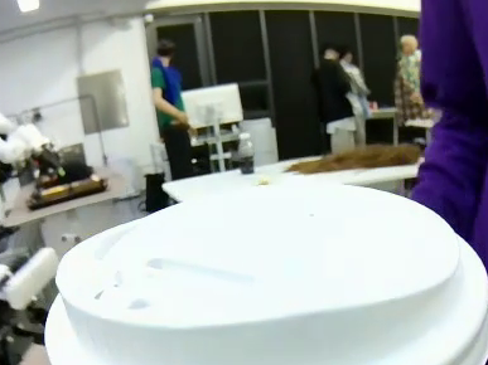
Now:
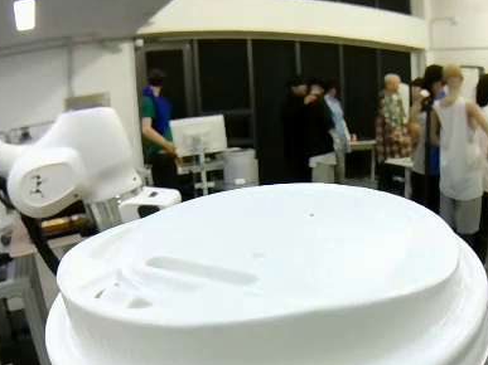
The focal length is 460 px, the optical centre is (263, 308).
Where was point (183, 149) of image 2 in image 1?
[196, 120]
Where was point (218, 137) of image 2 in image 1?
[233, 107]
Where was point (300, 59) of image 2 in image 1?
[315, 29]
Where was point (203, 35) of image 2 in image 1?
[214, 8]
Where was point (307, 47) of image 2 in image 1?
[321, 16]
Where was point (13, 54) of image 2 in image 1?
[20, 37]
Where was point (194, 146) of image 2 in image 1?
[208, 117]
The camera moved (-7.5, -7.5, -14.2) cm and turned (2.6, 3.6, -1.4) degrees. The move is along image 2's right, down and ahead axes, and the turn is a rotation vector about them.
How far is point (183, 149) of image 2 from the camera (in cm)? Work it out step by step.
In image 1: (196, 120)
Lens distortion: too large to triangulate
Estimated depth ≈ 482.0 cm
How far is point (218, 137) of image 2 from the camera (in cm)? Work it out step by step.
In image 1: (233, 107)
Lens distortion: too large to triangulate
Estimated depth ≈ 495.1 cm
